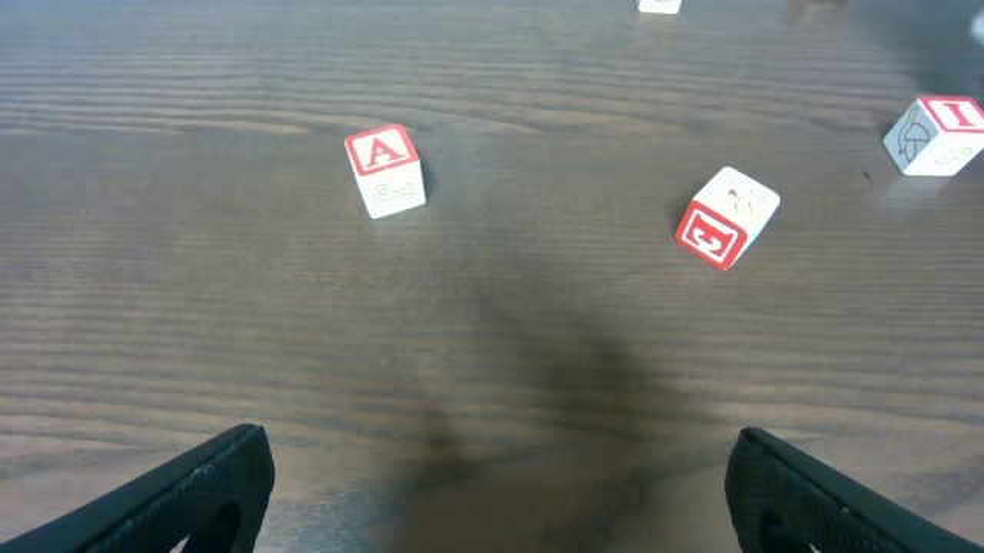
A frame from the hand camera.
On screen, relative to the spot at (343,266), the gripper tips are lower.
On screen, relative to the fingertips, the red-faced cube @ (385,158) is higher.
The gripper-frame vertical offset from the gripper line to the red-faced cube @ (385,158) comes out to 2 cm up.
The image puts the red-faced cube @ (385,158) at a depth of 24 cm.
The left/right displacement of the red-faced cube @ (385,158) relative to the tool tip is 5 cm left.
